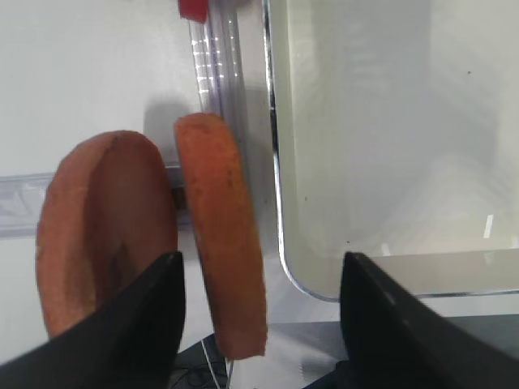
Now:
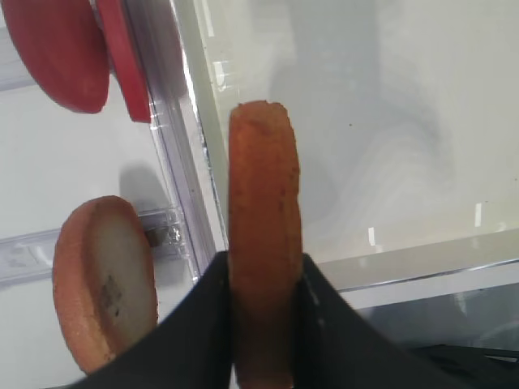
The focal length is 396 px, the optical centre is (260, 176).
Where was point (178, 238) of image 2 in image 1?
hidden
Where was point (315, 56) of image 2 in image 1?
out of view
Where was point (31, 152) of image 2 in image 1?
[31, 65]
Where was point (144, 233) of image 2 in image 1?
[171, 191]
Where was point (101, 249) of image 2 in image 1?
[114, 202]
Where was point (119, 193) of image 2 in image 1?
[143, 132]
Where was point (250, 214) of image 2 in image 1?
moved
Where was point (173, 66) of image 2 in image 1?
out of view
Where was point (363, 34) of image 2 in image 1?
out of view
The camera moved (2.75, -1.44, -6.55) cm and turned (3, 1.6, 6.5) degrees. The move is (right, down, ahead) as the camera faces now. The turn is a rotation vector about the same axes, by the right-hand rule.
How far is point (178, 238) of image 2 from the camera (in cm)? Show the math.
In image 1: hidden, so can't triangulate
Depth by eye ≈ 26.8 cm
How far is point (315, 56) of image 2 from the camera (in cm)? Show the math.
In image 1: out of view, so can't triangulate
Depth by eye ≈ 23.8 cm
